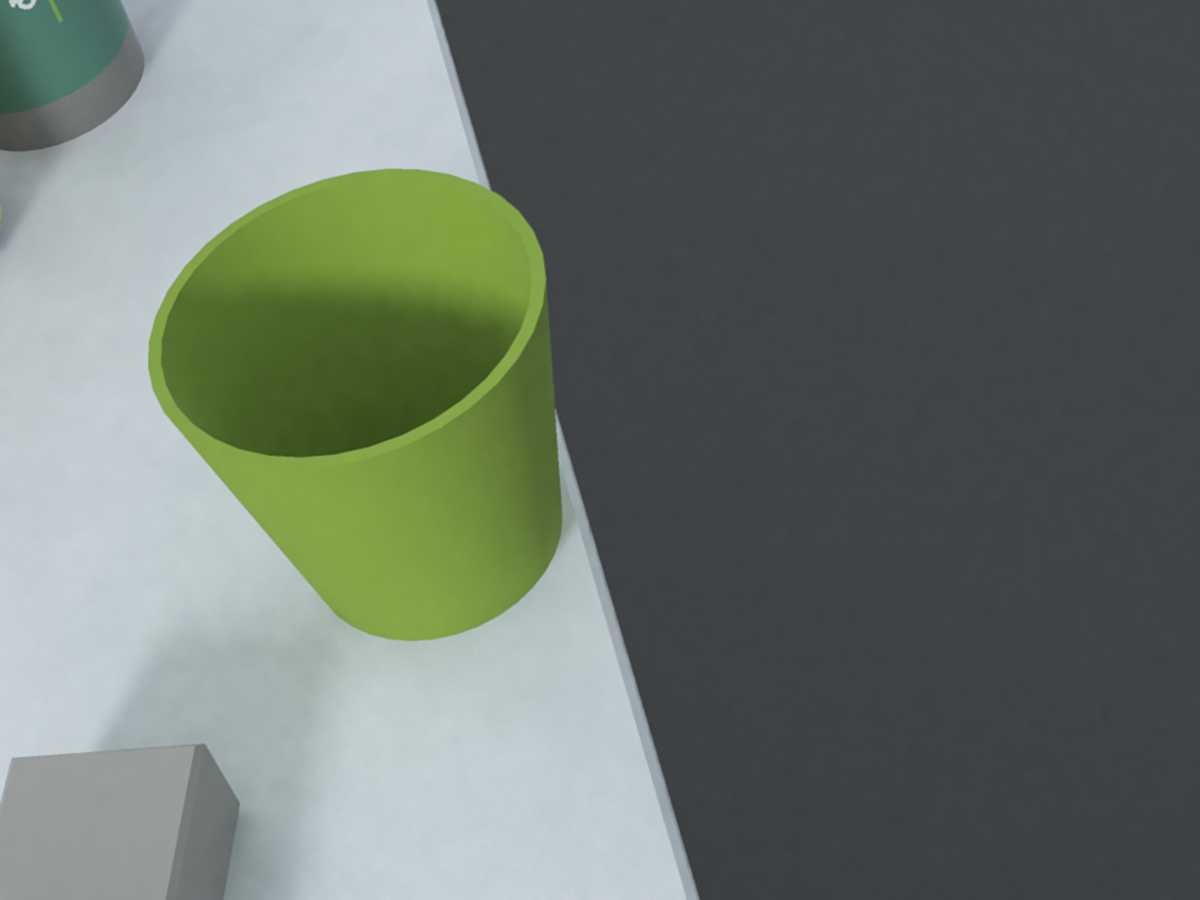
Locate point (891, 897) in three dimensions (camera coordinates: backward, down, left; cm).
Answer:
(-124.3, 23.8, -15.5)

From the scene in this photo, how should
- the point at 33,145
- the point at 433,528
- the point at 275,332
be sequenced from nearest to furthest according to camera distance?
the point at 433,528
the point at 275,332
the point at 33,145

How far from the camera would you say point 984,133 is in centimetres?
161.0

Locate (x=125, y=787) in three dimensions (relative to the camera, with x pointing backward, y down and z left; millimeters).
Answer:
(-500, 72, 101)

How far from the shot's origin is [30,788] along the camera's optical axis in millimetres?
505

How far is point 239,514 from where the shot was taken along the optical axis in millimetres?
583

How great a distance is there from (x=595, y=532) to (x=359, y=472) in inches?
38.18

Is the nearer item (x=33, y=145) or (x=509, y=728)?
(x=509, y=728)

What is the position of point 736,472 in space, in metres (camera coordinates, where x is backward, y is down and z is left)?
(-1.457, 0.014, -0.085)

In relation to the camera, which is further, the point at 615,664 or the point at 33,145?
the point at 33,145

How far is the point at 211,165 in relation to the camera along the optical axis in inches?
26.54

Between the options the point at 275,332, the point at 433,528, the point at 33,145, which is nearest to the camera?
the point at 433,528

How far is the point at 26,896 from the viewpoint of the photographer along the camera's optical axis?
487mm

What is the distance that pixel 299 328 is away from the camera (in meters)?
0.551

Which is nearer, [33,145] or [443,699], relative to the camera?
[443,699]

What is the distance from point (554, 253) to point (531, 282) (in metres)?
1.117

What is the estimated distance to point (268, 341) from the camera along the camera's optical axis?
54.7cm

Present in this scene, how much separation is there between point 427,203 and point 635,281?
3.460ft

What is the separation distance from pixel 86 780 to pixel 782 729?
2.803ft

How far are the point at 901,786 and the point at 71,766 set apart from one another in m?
0.836

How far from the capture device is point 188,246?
0.653 m

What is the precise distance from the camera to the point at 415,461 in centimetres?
48.3

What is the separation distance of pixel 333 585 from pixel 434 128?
0.183 meters
